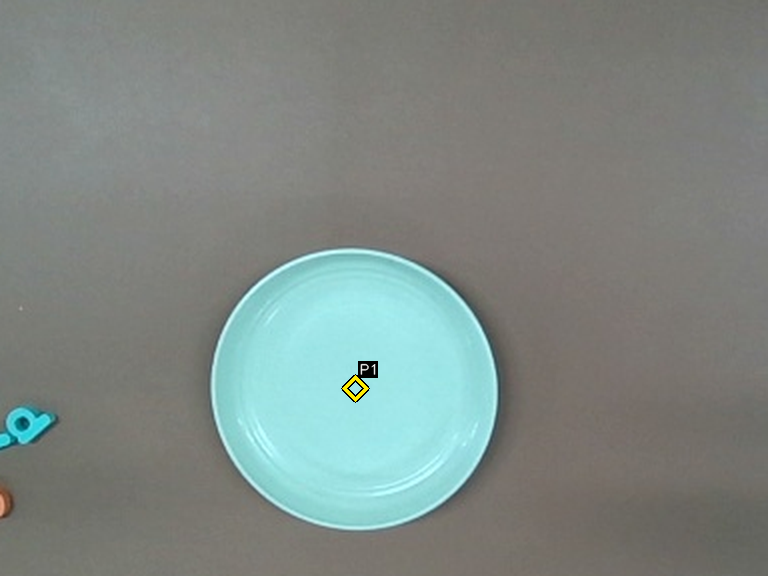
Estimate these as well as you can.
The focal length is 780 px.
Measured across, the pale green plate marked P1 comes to 20.0 cm.
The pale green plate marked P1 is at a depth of 55.2 cm.
